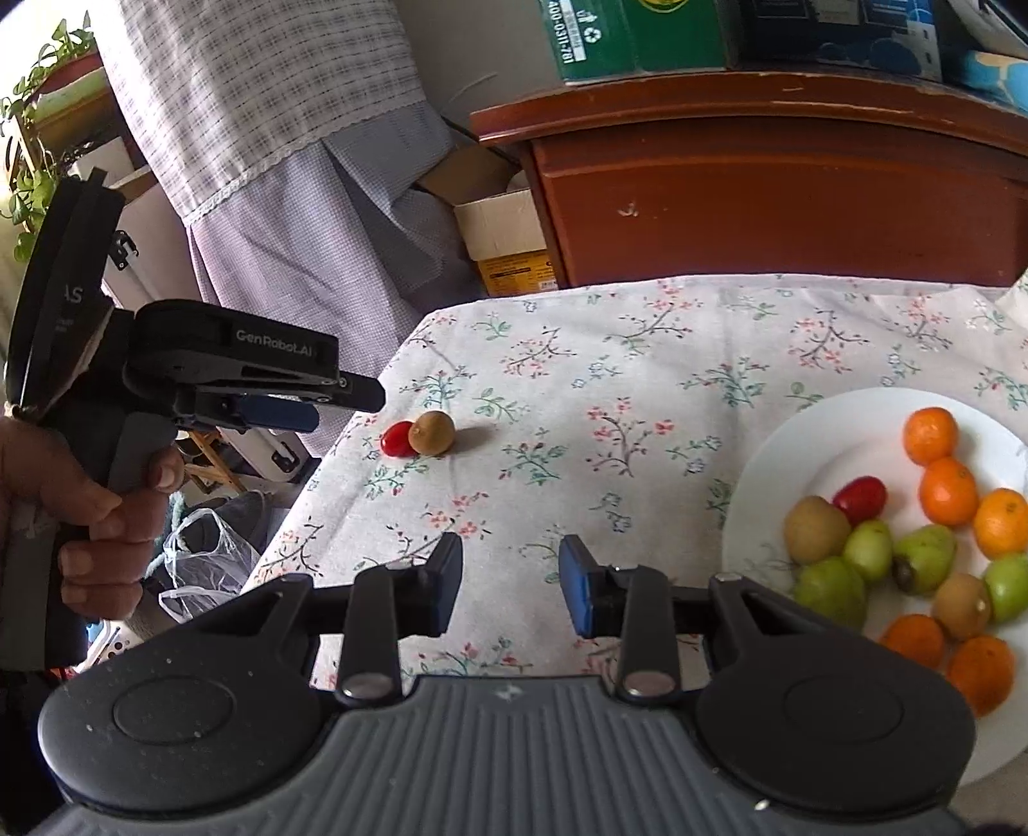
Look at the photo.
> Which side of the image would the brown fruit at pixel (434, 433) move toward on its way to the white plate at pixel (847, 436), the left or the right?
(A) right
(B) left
A
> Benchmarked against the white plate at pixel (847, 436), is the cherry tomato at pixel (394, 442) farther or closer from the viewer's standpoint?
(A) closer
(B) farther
B
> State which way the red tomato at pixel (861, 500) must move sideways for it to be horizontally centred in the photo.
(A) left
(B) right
A
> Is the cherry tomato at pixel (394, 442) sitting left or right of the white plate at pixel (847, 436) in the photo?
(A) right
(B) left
B
